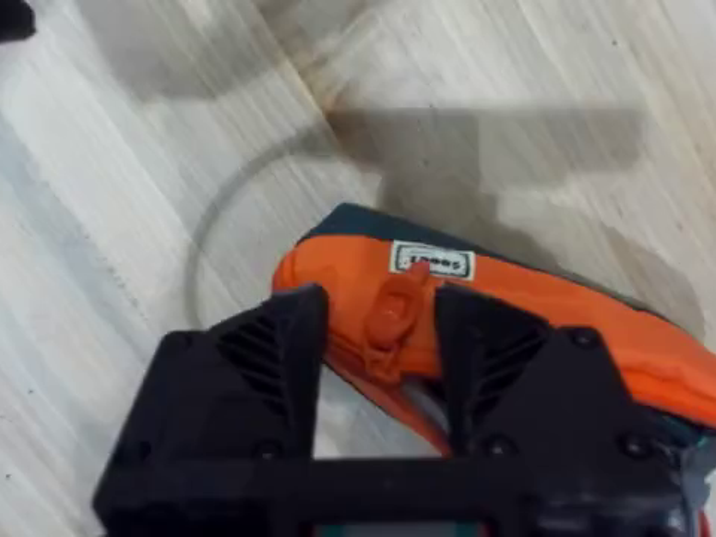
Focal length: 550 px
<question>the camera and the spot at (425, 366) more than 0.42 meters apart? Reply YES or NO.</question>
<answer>NO</answer>
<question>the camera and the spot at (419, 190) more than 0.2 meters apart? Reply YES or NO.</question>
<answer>YES</answer>
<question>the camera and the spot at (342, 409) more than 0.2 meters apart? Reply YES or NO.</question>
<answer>YES</answer>
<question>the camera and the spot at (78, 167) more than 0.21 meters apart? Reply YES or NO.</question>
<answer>YES</answer>
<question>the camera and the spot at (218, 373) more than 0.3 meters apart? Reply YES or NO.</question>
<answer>NO</answer>
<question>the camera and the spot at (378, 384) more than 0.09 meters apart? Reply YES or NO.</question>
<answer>YES</answer>
